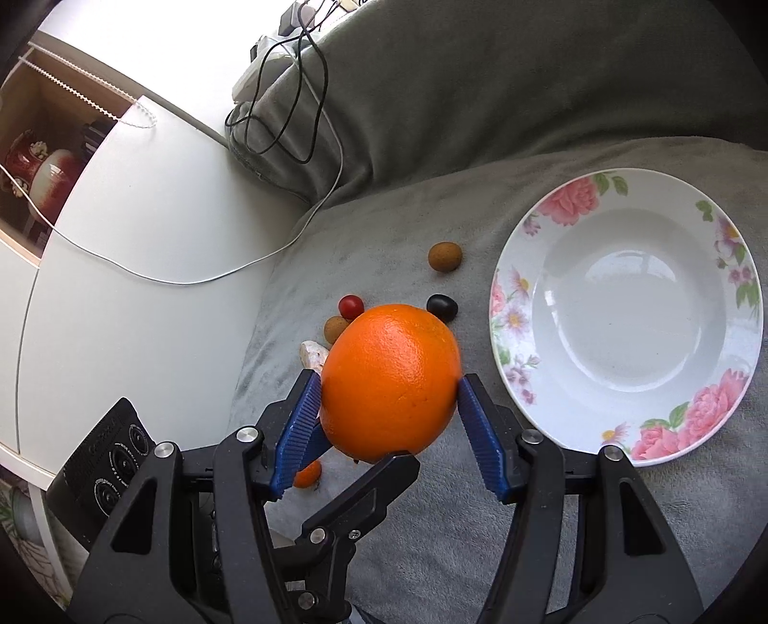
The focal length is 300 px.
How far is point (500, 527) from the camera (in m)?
0.130
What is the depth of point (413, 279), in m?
0.267
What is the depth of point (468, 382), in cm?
10.7
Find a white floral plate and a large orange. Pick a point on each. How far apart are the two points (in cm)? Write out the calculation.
White floral plate: pixel (625, 313), depth ≈ 13.6 cm
Large orange: pixel (393, 369), depth ≈ 10.8 cm
Gap across the image ≈ 14.4 cm
Depth gap = 13.6 - 10.8 = 2.8 cm
Total distance = sqrt(gap across the image^2 + depth gap^2) = sqrt(14.4^2 + 2.8^2) = 14.7 cm
